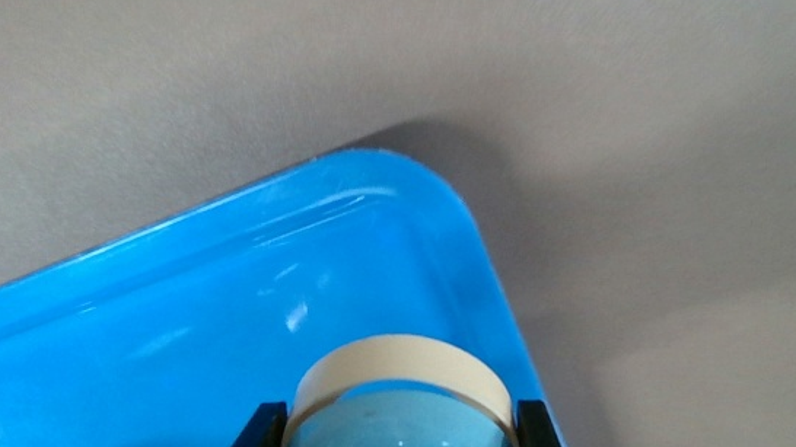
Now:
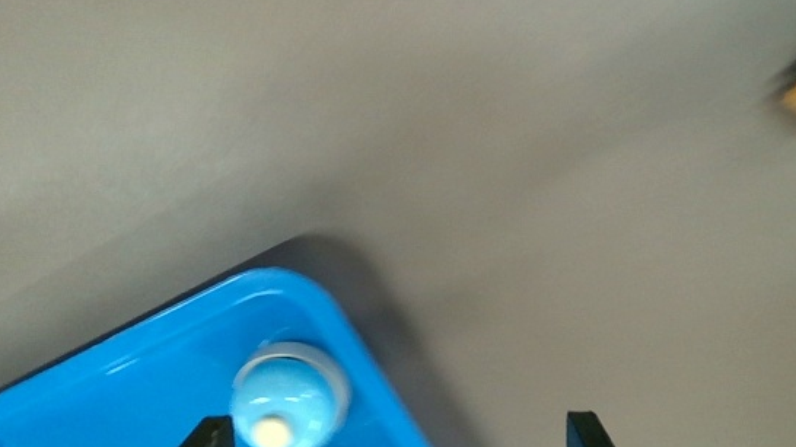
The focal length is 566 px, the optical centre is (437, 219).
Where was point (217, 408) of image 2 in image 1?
[248, 375]
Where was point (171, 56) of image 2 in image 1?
out of view
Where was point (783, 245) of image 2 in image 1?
out of view
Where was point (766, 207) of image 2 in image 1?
out of view
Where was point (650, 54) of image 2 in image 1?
out of view
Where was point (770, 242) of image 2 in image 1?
out of view
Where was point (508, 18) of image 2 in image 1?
out of view
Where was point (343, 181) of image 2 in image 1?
[501, 35]
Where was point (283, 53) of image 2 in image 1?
out of view
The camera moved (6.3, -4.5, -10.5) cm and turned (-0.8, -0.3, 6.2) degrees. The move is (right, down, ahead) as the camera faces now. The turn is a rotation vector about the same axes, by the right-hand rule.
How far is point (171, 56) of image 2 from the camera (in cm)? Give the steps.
Same point in image 1: out of view, so can't triangulate
Estimated depth ≈ 27.0 cm
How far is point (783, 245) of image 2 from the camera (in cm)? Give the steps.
Same point in image 1: out of view, so can't triangulate
Estimated depth ≈ 28.1 cm
